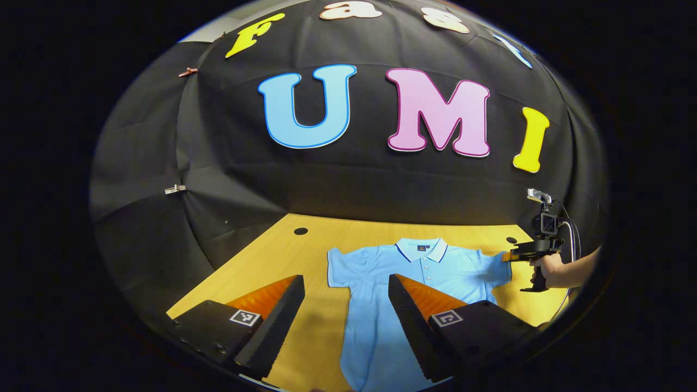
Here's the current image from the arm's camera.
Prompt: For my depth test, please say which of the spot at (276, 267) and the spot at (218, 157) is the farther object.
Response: The spot at (218, 157).

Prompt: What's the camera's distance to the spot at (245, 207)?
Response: Roughly 646 mm.

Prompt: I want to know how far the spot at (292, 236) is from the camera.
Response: Roughly 565 mm.

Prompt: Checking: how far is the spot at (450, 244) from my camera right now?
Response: Roughly 489 mm.

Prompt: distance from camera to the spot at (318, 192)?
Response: Roughly 615 mm.

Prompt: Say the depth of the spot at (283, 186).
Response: Roughly 615 mm.

